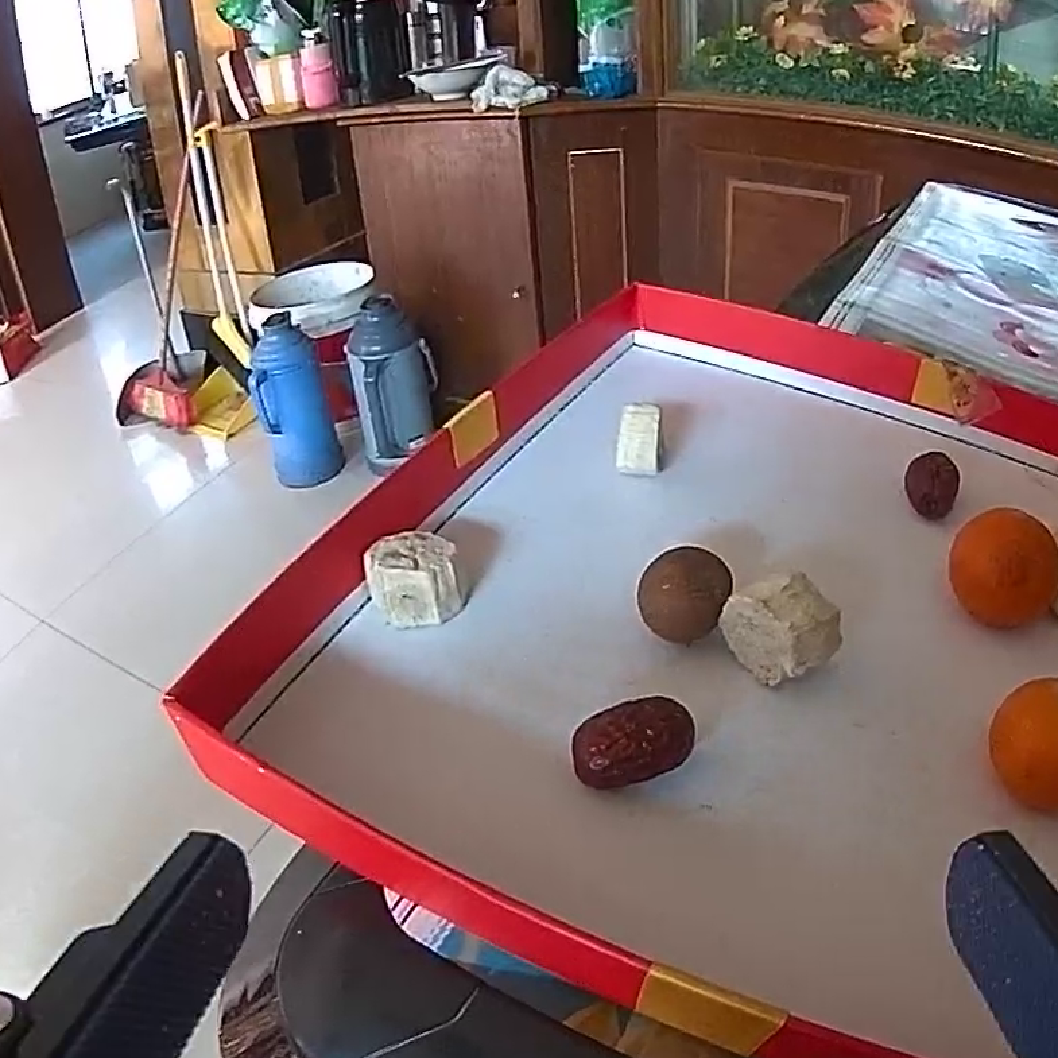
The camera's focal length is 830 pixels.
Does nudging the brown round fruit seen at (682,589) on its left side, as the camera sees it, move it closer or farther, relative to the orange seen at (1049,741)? Closer
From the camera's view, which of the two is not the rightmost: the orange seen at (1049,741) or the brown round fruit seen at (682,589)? The brown round fruit
